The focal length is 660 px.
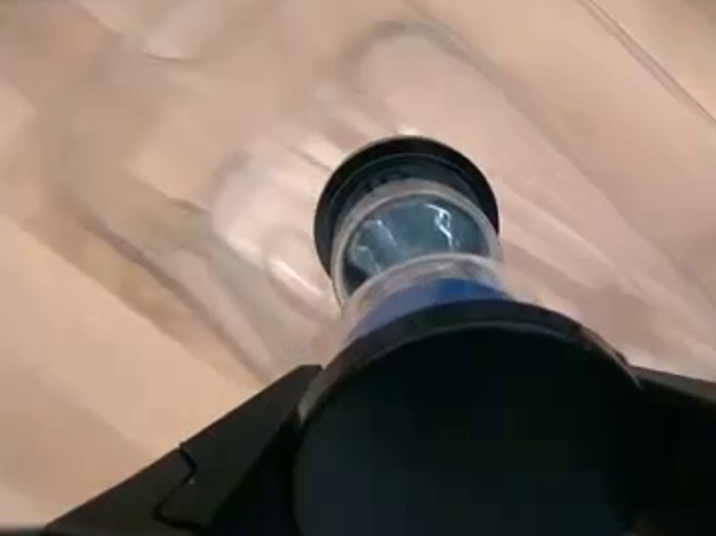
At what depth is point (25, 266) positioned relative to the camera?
300 millimetres

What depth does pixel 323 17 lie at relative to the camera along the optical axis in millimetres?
308

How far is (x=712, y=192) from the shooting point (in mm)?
295

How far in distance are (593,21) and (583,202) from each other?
0.286ft

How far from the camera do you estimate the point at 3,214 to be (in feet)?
0.99

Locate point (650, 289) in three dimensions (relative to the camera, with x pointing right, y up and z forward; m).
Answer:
(0.133, -0.010, 0.291)

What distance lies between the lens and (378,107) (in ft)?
0.99

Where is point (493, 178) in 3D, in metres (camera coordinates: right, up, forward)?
(0.062, 0.041, 0.298)

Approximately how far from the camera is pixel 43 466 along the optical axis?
0.29 metres

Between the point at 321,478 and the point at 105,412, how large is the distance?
0.24 metres

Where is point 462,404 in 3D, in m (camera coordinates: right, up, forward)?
(0.013, -0.017, 0.081)

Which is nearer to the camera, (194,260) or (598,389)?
(598,389)

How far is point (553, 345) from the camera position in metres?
0.08

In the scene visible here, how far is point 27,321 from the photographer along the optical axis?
0.30 metres

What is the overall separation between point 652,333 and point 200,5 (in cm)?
25.6

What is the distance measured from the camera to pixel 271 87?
0.30 meters

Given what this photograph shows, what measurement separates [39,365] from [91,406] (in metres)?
0.03

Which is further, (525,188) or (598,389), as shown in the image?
(525,188)

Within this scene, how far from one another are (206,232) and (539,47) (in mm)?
175

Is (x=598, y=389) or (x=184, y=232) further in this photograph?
(x=184, y=232)

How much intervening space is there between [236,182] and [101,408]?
0.12 meters
